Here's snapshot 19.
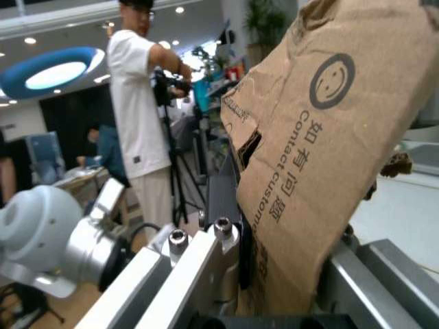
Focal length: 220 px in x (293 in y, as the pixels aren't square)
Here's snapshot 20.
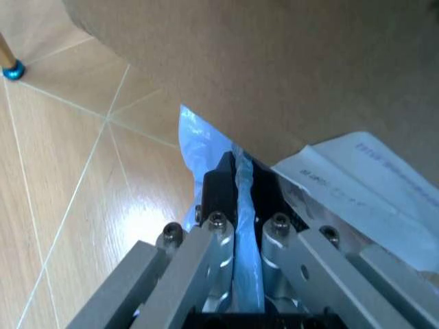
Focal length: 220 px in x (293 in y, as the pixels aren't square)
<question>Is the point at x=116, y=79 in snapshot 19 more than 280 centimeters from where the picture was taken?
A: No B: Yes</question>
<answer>A</answer>
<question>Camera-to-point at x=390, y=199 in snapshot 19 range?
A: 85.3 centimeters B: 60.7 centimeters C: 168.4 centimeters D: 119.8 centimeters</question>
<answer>B</answer>
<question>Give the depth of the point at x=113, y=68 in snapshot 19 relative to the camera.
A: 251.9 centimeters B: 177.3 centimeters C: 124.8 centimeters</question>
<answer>C</answer>
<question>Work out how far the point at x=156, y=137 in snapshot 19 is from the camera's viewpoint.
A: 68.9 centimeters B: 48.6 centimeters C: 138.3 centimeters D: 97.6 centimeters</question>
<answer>C</answer>
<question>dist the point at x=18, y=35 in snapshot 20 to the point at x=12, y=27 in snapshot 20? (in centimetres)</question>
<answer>1.8 centimeters</answer>
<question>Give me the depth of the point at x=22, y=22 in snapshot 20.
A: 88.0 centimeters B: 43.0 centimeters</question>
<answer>B</answer>
